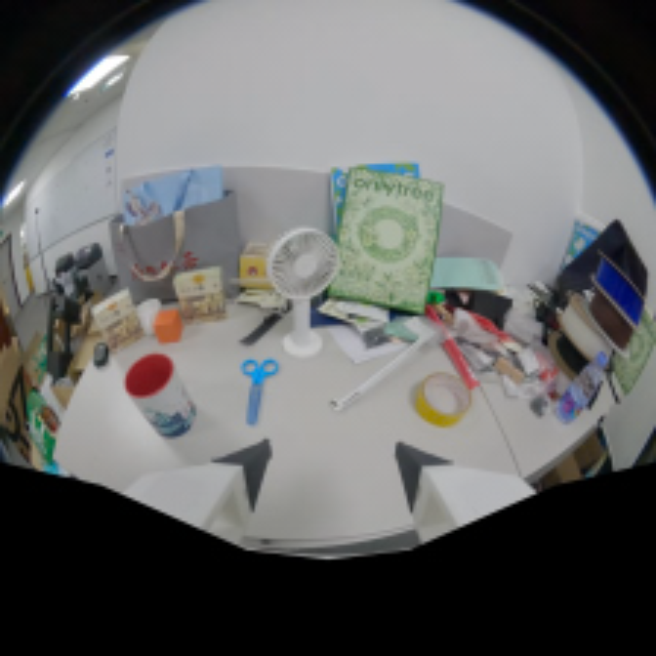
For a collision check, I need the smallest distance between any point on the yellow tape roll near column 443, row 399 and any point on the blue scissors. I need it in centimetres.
22

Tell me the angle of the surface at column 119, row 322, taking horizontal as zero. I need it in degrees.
89

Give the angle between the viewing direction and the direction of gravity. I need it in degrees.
53

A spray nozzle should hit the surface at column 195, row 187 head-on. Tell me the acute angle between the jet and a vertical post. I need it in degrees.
78

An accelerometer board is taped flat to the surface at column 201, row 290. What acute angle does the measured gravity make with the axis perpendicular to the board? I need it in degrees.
90

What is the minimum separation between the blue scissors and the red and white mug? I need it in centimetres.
7

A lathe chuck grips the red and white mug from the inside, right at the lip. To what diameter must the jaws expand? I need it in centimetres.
8

